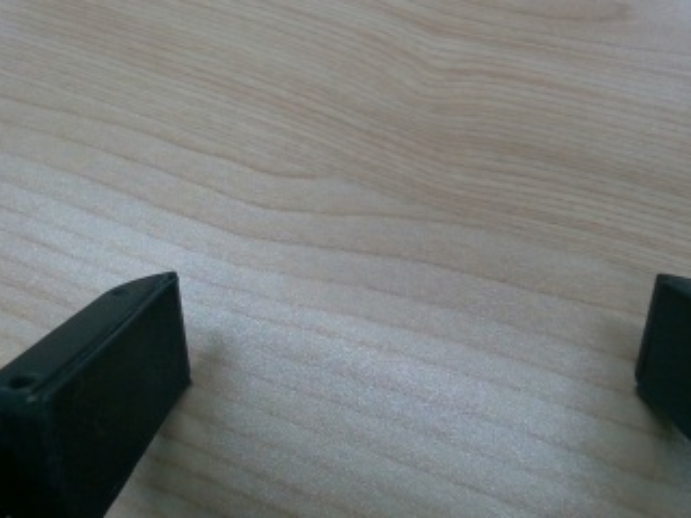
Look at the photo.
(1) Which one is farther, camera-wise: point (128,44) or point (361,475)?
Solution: point (128,44)
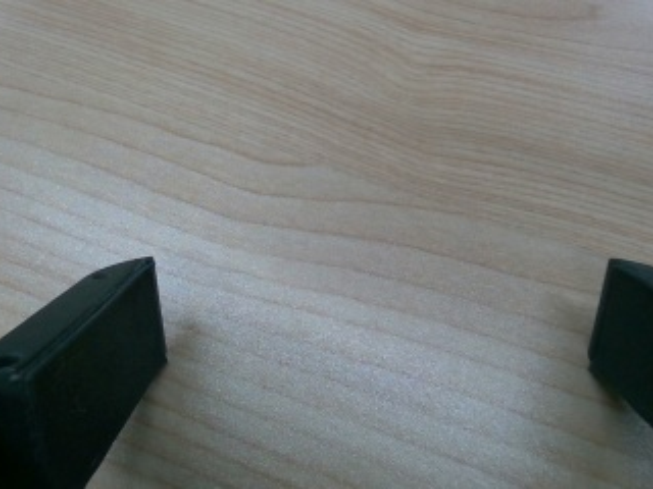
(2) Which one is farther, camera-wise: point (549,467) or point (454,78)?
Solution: point (454,78)
